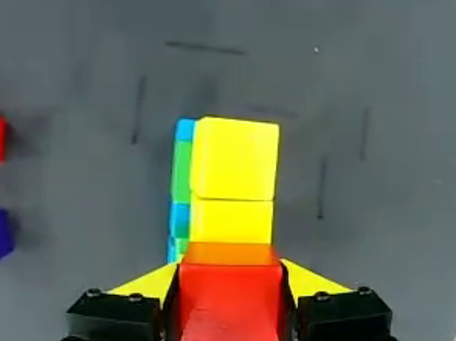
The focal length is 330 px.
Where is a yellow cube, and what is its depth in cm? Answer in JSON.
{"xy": [236, 151], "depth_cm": 12.1}
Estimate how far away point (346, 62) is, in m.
0.231
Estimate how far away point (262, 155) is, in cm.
12.4
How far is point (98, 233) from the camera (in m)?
0.191
